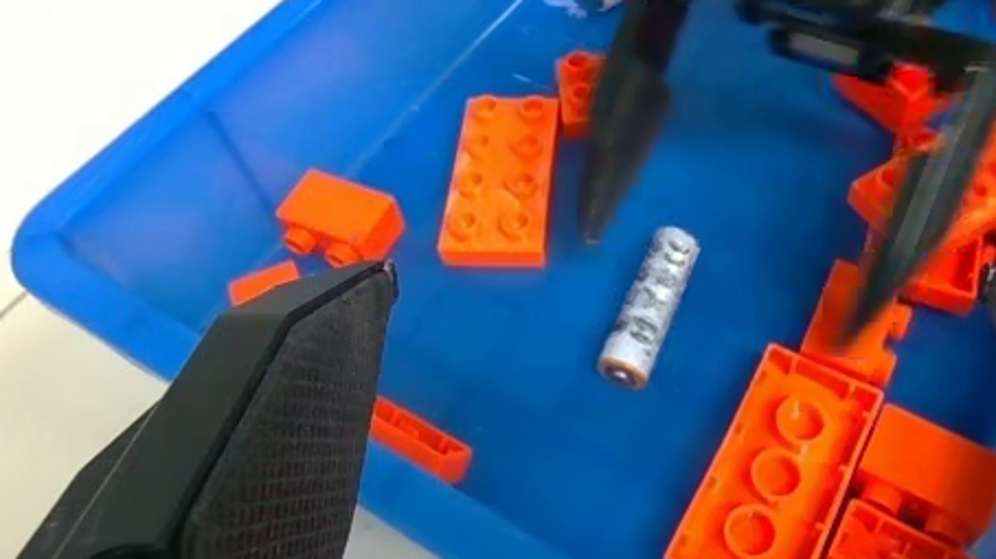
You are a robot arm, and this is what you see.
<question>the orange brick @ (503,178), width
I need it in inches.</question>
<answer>approx. 1.1 inches</answer>
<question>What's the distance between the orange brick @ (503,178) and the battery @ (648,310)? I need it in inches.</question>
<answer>approx. 2.4 inches</answer>
